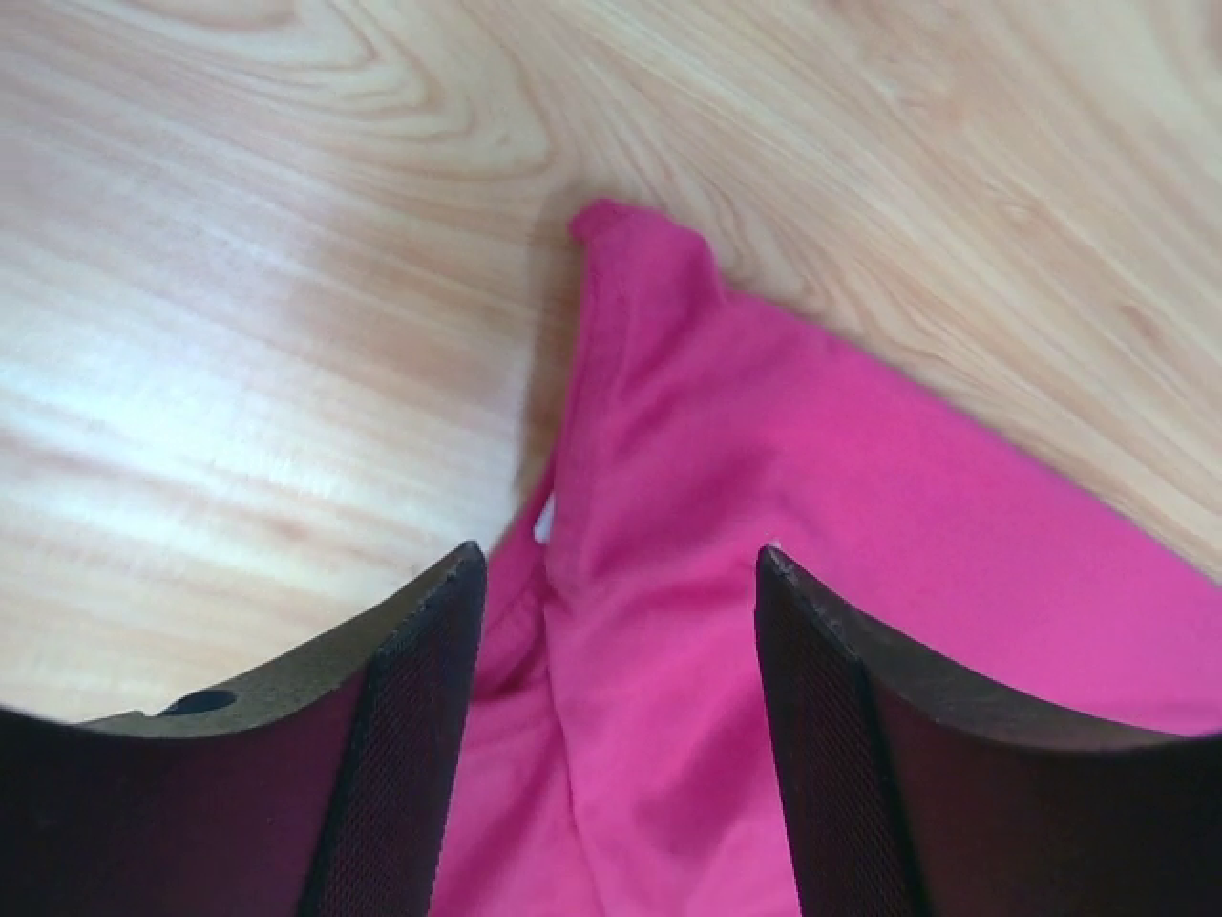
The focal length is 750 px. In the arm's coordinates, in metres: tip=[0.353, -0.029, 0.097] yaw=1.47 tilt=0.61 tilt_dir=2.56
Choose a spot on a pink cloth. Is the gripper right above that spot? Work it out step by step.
Pink cloth: pixel (728, 430)
Spot straight below the gripper: (534, 444)
Gap right in the image ≈ 0.063 m
Gap up in the image ≈ 0.000 m
Image right, in the arm's axes = (cos(yaw), sin(yaw)) = (cos(1.47), sin(1.47)) = (0.101, 0.995)
Image up, in the arm's axes = (-sin(yaw), cos(yaw)) = (-0.995, 0.101)
Move = gap right × image right + gap up × image up = 0.063 × (0.101, 0.995) + 0.000 × (-0.995, 0.101) = (0.006, 0.063) m
Goal = tip + move = (0.353, -0.029) + (0.006, 0.063) = (0.359, 0.034) m
Distance to move = √(0.006² + 0.063²) = 0.063 m
Lined up (within 0.02 m)? 0.063 ≥ 0.02, so no
